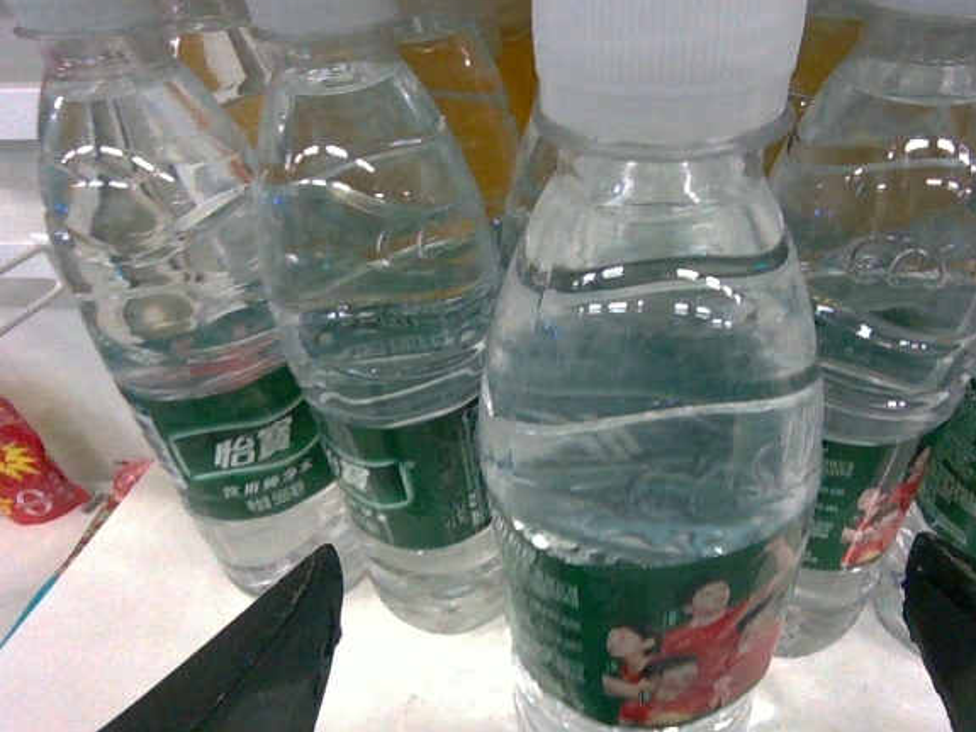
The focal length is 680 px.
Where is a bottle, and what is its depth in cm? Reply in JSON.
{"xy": [650, 415], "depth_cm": 9.5}
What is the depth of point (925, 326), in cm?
15.6
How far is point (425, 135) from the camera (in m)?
0.155
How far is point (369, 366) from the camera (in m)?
0.174
